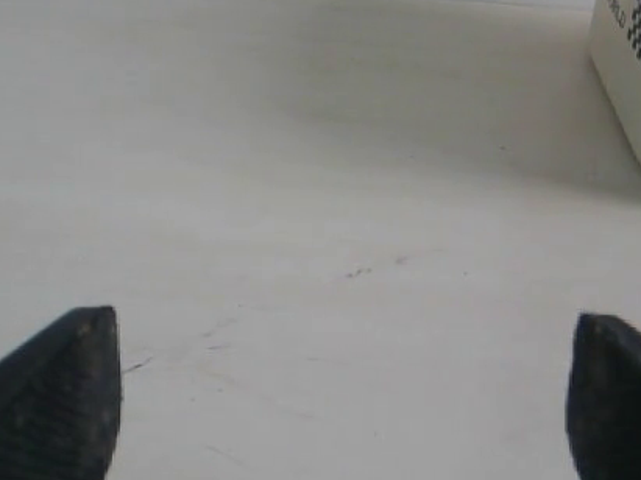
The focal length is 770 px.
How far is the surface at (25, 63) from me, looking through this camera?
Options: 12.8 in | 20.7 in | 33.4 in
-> 20.7 in
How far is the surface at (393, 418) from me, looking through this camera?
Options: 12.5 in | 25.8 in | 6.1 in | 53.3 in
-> 12.5 in
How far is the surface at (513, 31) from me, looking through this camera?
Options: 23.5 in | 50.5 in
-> 23.5 in
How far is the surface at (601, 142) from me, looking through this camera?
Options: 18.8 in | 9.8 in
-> 18.8 in
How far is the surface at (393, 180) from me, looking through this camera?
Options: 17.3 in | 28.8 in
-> 17.3 in
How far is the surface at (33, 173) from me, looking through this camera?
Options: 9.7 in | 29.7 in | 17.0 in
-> 17.0 in
